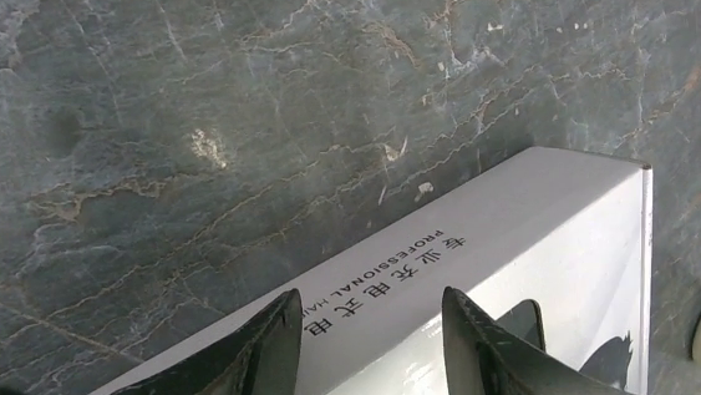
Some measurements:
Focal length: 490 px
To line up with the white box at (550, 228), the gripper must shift right.
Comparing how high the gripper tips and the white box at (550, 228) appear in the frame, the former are lower.
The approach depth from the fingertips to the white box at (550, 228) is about 3.7 cm.
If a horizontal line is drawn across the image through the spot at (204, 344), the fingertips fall above it.
